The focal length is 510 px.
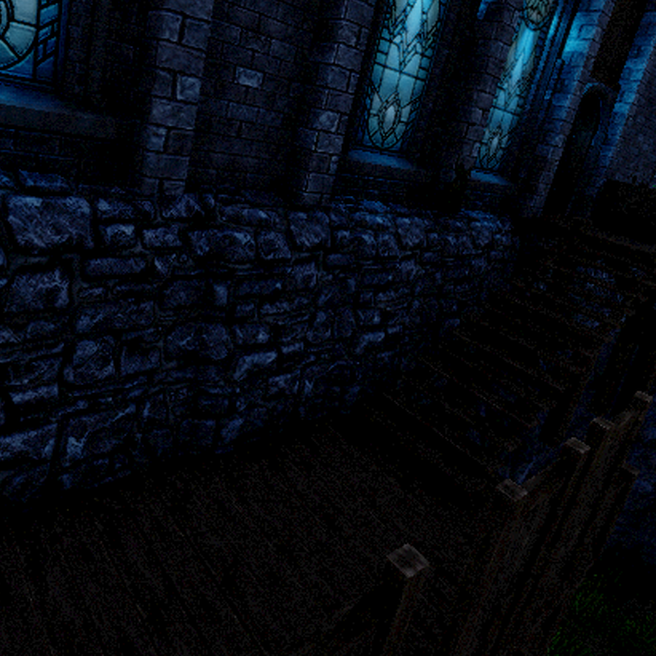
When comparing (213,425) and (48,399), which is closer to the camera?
(48,399)

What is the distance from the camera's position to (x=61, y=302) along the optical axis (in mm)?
4353

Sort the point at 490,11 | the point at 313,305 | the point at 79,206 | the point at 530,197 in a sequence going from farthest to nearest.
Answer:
the point at 530,197, the point at 490,11, the point at 313,305, the point at 79,206

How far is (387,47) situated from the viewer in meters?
6.39

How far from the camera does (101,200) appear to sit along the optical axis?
4.48 m

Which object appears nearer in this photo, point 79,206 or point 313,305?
point 79,206

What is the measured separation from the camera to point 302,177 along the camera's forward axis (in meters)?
5.94

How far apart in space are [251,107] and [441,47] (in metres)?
3.38

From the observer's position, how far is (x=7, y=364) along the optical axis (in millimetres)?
4259

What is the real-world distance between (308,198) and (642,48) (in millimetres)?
9751

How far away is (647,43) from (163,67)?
1137 cm

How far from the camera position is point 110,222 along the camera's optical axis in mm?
4578

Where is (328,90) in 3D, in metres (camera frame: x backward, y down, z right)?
(-5.49, -2.71, -0.01)

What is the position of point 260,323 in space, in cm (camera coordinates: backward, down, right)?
(-603, -9, -80)

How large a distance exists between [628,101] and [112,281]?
11849 millimetres

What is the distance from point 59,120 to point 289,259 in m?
2.76

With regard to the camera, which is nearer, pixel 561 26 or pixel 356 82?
pixel 356 82

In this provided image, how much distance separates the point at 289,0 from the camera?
16.8 feet

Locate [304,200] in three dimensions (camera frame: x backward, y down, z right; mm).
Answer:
(-5988, -1560, -298)

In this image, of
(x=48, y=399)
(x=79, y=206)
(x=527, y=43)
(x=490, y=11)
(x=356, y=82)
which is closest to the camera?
(x=79, y=206)

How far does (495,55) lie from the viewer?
23.5 ft

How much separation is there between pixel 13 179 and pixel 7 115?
1.82 feet

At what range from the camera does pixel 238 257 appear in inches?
215
